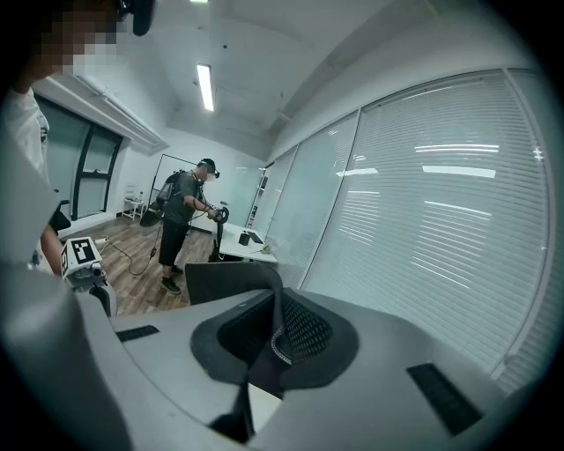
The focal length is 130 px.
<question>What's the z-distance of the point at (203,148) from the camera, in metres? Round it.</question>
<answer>3.12 metres.</answer>
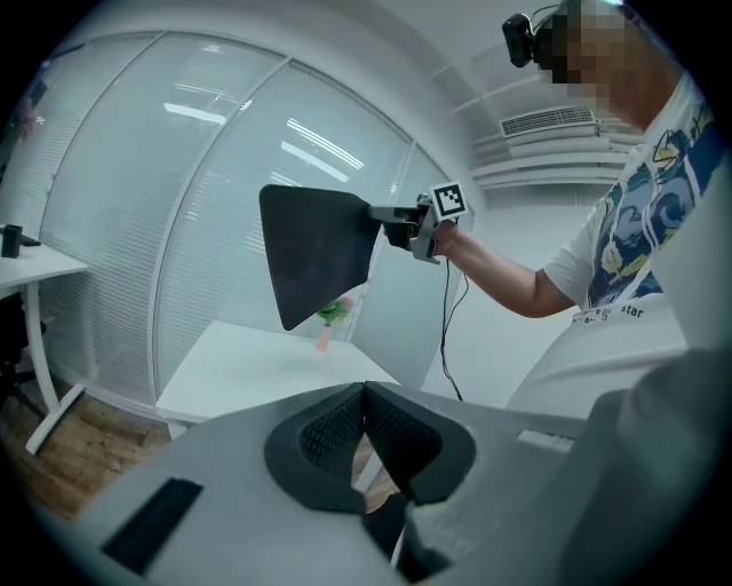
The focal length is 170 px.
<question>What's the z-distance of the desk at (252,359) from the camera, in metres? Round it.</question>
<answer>0.54 metres.</answer>
